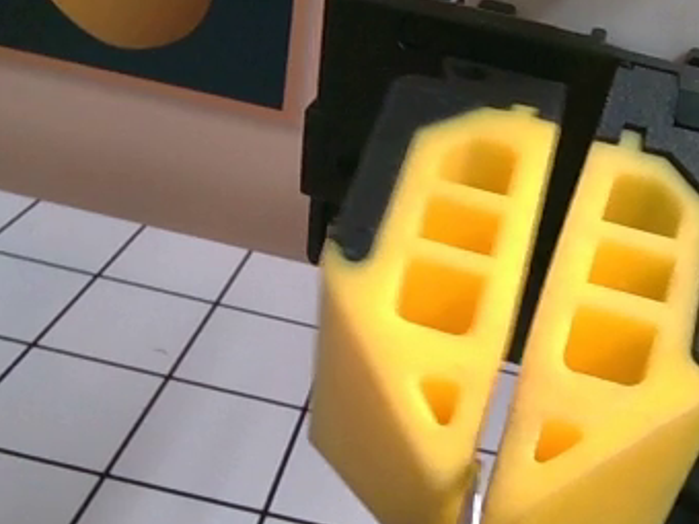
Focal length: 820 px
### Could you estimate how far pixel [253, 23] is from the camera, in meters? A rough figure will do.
about 0.73 meters

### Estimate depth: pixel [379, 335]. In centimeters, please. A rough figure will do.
about 10 centimeters

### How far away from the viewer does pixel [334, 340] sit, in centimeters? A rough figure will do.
about 11 centimeters

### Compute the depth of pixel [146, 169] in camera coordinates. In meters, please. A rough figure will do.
about 0.81 meters

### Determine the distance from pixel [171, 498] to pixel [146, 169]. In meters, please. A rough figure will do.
about 0.40 meters

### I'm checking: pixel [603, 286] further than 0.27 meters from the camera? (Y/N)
N

